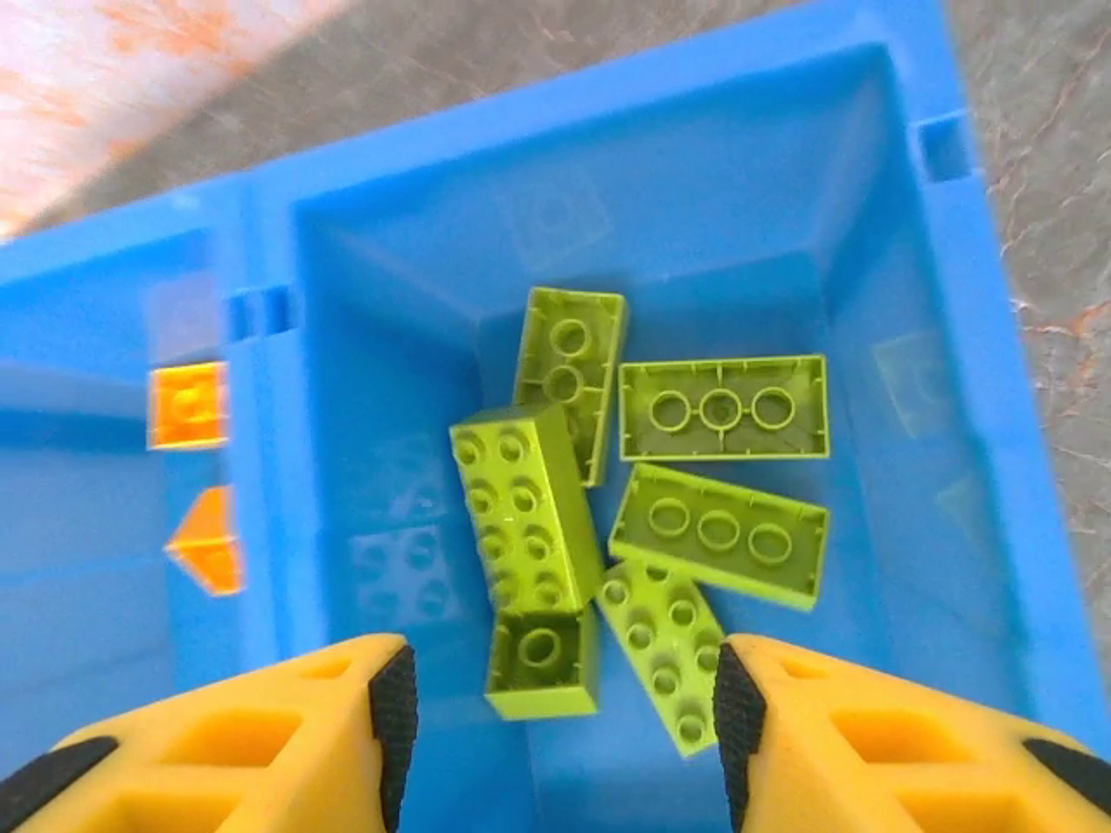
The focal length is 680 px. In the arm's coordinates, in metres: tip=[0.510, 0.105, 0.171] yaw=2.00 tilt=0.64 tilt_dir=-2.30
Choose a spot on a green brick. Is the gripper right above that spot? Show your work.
Green brick: at (731, 537)
Going straight down, the gripper lands at: (678, 572)
Error right in the picture ≈ 0.016 m
Error up in the picture ≈ 0.011 m
Picture right, in the arm's axes = (cos(yaw), sin(yaw)) = (cos(2.00), sin(2.00)) = (-0.416, 0.909)
Picture up, in the arm's axes = (-sin(yaw), cos(yaw)) = (-0.909, -0.416)
Move = error right * picture right + error up * picture up = 0.016 * (-0.416, 0.909) + 0.011 * (-0.909, -0.416) = (-0.017, 0.010) m
New position = tip + move = (0.510, 0.105) + (-0.017, 0.010) = (0.493, 0.115) m
Length of the move = sqrt((-0.017)^2 + 0.010^2) = 0.01972 m
Lined up (within 0.02 m)? 0.01972 < 0.02, so yes
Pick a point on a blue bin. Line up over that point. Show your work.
Blue bin: at (769, 177)
Going straight down, the gripper lands at: (678, 572)
Error right in the picture ≈ 0.031 m
Error up in the picture ≈ 0.104 m
Picture right, in the arm's axes = (cos(yaw), sin(yaw)) = (cos(2.00), sin(2.00)) = (-0.416, 0.909)
Picture up, in the arm's axes = (-sin(yaw), cos(yaw)) = (-0.909, -0.416)
Move = error right * picture right + error up * picture up = 0.031 * (-0.416, 0.909) + 0.104 * (-0.909, -0.416) = (-0.107, -0.015) m
New position = tip + move = (0.510, 0.105) + (-0.107, -0.015) = (0.403, 0.090) m
Length of the move = sqrt((-0.107)^2 + (-0.015)^2) = 0.108 m
Lined up to begin with (within 0.02 m)? 0.108 >= 0.02, so no
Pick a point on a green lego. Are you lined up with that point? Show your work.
Green lego: at (707, 408)
Going straight down, the gripper lands at: (678, 572)
Error right in the picture ≈ 0.010 m
Error up in the picture ≈ 0.051 m
Picture right, in the arm's axes = (cos(yaw), sin(yaw)) = (cos(2.00), sin(2.00)) = (-0.416, 0.909)
Picture up, in the arm's axes = (-sin(yaw), cos(yaw)) = (-0.909, -0.416)
Move = error right * picture right + error up * picture up = 0.010 * (-0.416, 0.909) + 0.051 * (-0.909, -0.416) = (-0.051, -0.012) m
New position = tip + move = (0.510, 0.105) + (-0.051, -0.012) = (0.459, 0.093) m
Length of the move = sqrt((-0.051)^2 + (-0.012)^2) = 0.052 m
Lined up (within 0.02 m)? 0.052 >= 0.02, so no
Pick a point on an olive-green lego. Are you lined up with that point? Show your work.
Olive-green lego: at (526, 498)
Going straight down, the gripper lands at: (678, 572)
Error right in the picture ≈ -0.045 m
Error up in the picture ≈ 0.023 m
Picture right, in the arm's axes = (cos(yaw), sin(yaw)) = (cos(2.00), sin(2.00)) = (-0.416, 0.909)
Picture up, in the arm's axes = (-sin(yaw), cos(yaw)) = (-0.909, -0.416)
Move = error right * picture right + error up * picture up = -0.045 * (-0.416, 0.909) + 0.023 * (-0.909, -0.416) = (-0.002, -0.050) m
New position = tip + move = (0.510, 0.105) + (-0.002, -0.050) = (0.508, 0.055) m
Length of the move = sqrt((-0.002)^2 + (-0.050)^2) = 0.050 m
Lined up (within 0.02 m)? 0.050 >= 0.02, so no
